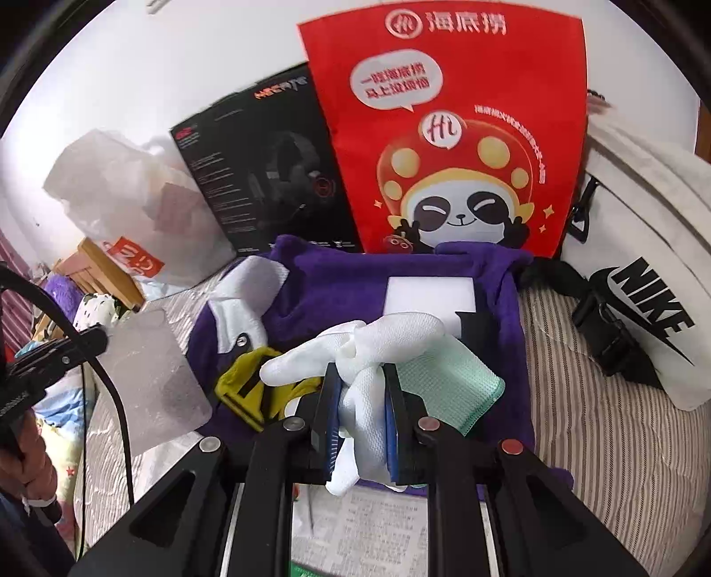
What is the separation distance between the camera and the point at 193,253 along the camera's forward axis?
0.353 m

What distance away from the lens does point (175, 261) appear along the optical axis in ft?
1.114

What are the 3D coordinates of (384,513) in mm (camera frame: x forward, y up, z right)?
(157, -158, 17)

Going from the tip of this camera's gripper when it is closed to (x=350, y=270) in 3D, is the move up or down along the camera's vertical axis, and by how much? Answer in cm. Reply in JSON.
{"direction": "up", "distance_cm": 6.8}

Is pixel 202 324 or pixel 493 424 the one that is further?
pixel 202 324

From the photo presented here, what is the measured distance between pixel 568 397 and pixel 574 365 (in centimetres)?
3.3

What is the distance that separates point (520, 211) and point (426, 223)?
0.095 m

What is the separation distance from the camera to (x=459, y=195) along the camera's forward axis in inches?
8.89

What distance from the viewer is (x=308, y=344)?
0.122m

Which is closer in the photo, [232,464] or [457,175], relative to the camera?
[232,464]

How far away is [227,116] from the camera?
0.216 metres

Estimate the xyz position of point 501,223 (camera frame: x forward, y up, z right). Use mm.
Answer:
(234, 75, 138)

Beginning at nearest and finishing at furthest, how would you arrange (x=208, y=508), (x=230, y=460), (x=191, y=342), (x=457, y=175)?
(x=208, y=508) < (x=230, y=460) < (x=457, y=175) < (x=191, y=342)

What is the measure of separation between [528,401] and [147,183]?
1.576 feet

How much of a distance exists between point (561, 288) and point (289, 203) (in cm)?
32.5

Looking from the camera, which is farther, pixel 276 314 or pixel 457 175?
pixel 276 314

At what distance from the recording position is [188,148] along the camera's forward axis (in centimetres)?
25.1

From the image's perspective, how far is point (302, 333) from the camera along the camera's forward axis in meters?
0.277

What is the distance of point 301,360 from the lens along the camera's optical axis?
122 mm

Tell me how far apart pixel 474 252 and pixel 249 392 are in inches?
9.77

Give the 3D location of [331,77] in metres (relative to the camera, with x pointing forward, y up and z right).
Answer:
(0.172, 0.189, -0.025)

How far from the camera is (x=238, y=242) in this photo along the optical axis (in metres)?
0.376

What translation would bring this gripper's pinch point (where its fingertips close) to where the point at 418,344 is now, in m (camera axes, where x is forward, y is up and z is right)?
(-0.024, 0.019, 0.022)

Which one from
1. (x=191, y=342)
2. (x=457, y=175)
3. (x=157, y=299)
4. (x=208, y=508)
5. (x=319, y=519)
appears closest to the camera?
(x=208, y=508)

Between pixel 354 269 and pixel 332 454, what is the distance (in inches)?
9.05

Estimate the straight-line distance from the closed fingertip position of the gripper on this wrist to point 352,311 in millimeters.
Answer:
156

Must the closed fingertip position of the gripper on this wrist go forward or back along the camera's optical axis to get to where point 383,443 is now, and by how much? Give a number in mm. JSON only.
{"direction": "back", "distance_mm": 45}
